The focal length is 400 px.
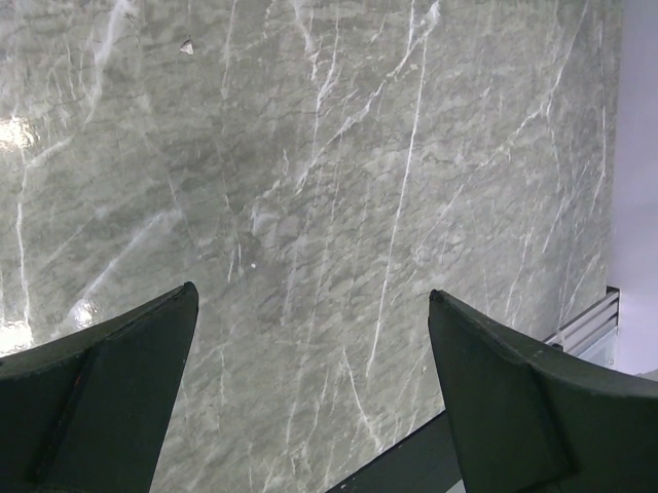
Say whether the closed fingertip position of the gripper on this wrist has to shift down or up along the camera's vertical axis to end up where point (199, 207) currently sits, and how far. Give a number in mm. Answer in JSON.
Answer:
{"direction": "up", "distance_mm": 47}

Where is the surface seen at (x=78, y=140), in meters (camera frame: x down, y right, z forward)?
(-0.066, -0.150, 0.240)

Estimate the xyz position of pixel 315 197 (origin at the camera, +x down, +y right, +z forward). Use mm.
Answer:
(-43, -10, 335)

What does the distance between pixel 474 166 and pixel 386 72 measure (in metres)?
0.152

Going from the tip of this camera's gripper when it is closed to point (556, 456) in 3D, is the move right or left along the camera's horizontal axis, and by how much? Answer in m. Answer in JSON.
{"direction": "right", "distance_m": 0.044}

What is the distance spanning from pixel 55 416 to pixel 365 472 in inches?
16.67

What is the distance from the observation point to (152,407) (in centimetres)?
11.2

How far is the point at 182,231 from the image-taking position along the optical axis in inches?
11.14

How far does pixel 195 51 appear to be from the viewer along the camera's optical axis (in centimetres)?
26.6

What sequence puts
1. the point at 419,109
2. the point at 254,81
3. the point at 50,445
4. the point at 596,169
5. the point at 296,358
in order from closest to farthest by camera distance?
the point at 50,445
the point at 254,81
the point at 296,358
the point at 419,109
the point at 596,169

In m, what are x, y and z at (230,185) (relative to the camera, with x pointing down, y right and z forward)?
(-0.047, -0.071, 0.295)

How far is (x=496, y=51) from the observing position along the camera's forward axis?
0.421 m

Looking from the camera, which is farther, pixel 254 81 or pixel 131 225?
pixel 254 81

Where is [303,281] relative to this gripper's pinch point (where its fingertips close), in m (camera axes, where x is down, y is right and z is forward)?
(0.010, -0.014, 0.196)

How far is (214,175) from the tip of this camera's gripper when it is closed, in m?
0.173

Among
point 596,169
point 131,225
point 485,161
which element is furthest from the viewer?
point 596,169

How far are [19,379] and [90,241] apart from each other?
21.6 cm

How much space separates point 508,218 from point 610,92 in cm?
26.8

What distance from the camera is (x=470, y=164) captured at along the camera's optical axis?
43.1 cm

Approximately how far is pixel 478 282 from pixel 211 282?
0.318 metres

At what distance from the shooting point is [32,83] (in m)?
0.224

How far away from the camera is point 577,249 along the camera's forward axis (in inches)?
23.27

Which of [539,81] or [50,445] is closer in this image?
[50,445]

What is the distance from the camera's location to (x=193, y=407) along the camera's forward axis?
31.1 cm

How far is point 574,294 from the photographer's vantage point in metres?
0.611

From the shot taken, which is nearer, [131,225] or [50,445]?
[50,445]

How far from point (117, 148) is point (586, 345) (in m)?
0.736
